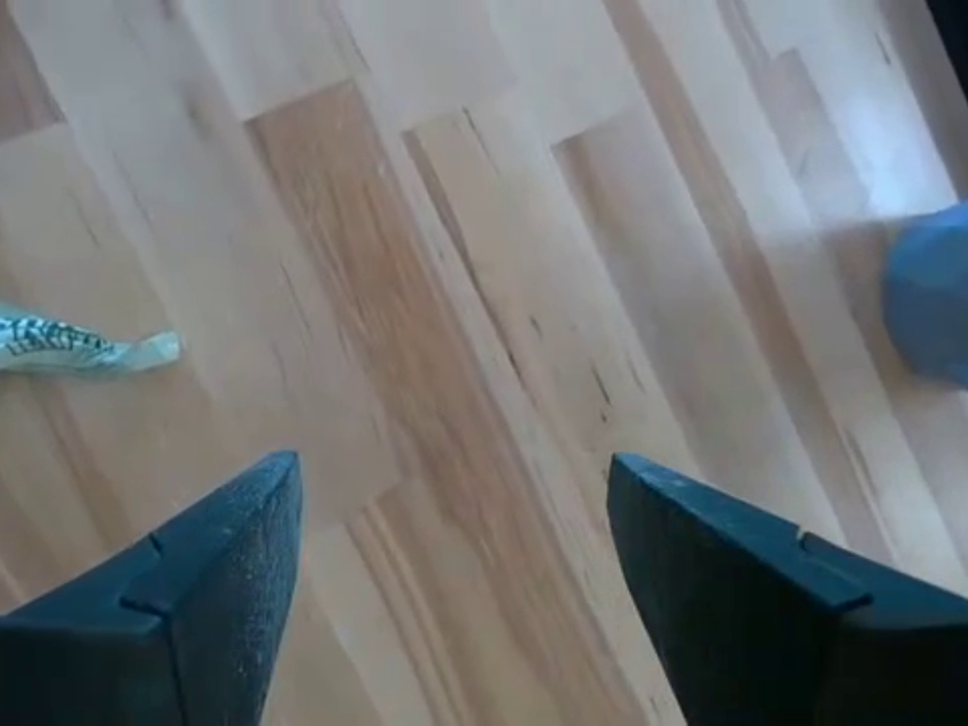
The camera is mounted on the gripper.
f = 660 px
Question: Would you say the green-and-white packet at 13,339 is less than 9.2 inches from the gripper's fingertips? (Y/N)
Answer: Y

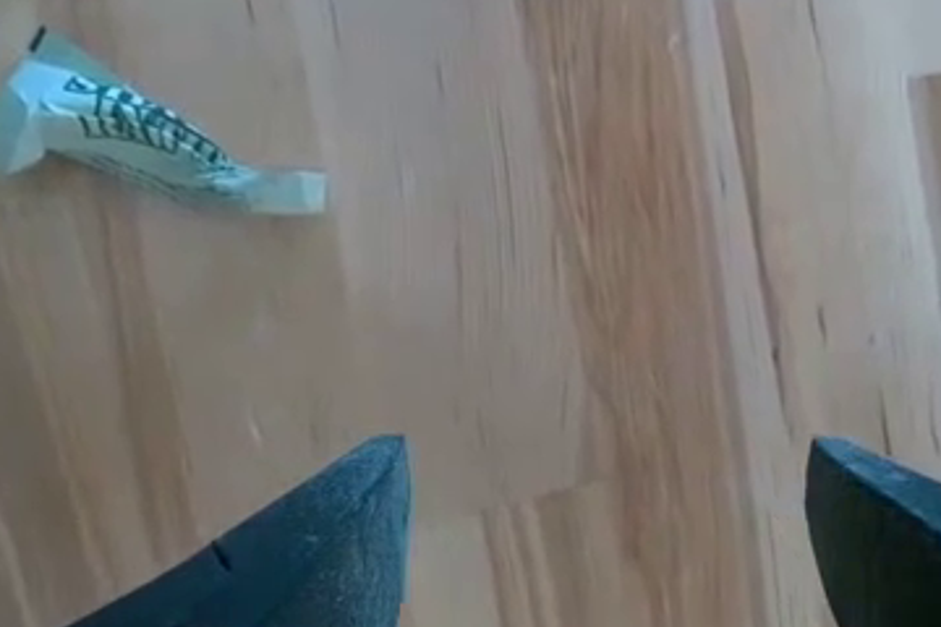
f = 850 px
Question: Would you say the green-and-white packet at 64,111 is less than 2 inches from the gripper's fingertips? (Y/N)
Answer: N

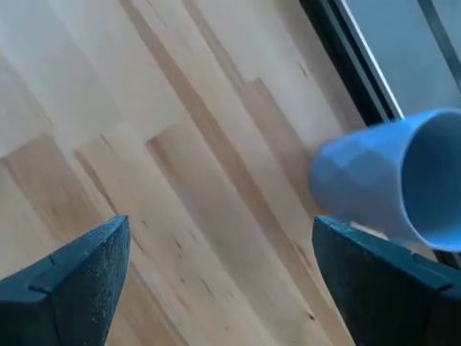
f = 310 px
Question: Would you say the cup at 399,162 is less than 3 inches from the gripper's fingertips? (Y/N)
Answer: N

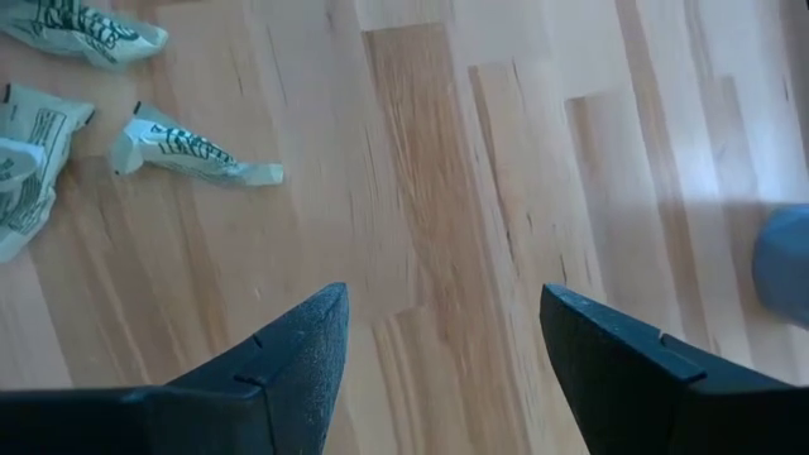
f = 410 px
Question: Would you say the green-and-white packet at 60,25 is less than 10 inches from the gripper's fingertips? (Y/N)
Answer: Y

